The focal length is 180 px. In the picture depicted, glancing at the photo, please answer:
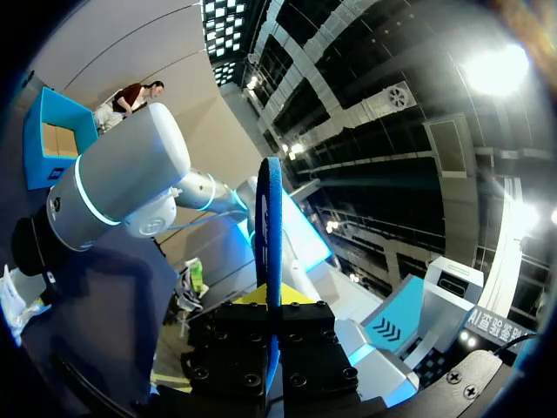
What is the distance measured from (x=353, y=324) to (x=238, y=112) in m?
8.117

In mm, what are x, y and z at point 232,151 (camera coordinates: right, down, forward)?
(-568, -784, 2225)

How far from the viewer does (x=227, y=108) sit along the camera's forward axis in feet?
7.280

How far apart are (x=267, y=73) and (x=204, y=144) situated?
5119 mm

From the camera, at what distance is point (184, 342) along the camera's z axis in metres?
1.365

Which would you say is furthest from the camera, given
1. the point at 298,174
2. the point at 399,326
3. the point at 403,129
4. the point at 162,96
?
the point at 298,174

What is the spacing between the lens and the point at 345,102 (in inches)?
156.72

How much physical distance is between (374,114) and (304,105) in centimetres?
245.9

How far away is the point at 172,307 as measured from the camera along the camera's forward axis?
161.1cm

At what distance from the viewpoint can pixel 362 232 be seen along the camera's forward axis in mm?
6269

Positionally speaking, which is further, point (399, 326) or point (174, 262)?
point (174, 262)

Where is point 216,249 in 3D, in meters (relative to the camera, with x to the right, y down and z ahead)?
(-0.714, 0.426, 2.053)

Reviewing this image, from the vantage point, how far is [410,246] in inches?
181.21

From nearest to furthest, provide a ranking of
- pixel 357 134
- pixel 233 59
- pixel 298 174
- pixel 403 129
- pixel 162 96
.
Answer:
1. pixel 162 96
2. pixel 403 129
3. pixel 357 134
4. pixel 233 59
5. pixel 298 174

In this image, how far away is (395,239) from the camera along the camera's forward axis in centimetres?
508.1

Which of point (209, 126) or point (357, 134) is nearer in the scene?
point (209, 126)

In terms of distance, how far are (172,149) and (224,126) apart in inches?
95.18

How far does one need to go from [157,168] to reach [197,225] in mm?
2150

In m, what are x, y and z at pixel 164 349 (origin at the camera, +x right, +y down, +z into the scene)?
(-0.972, 1.182, 1.038)

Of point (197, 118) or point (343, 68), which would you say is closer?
point (197, 118)

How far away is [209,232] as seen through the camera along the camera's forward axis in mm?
2112

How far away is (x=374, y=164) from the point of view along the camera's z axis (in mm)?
4603

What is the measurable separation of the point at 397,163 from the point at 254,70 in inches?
234.98
